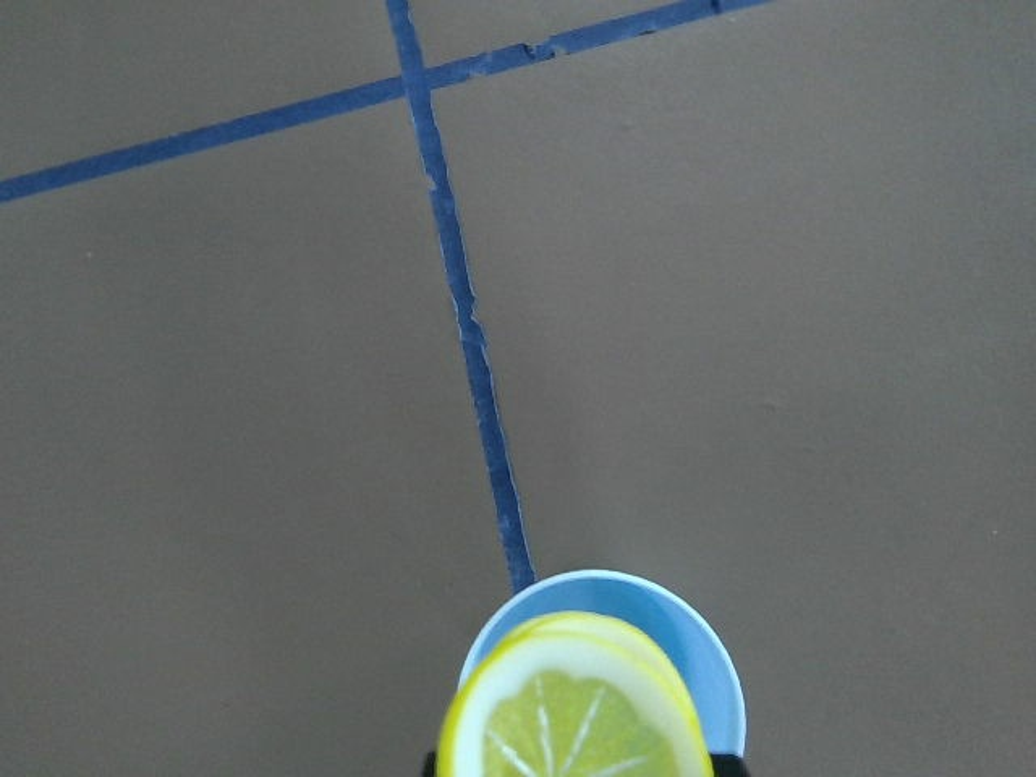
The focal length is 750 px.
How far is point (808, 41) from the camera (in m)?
0.302
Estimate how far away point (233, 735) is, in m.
0.291
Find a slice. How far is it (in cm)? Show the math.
Position in the image: (559, 704)
Edges: (454, 703), (690, 703)
Apparent size = 690 − 454 = 236 px
Real size ≈ 4.0 cm
Distance from the camera = focal length × real size / apparent size = 750 × 4.0 / 236 = 12.7 cm
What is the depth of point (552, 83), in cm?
30.8
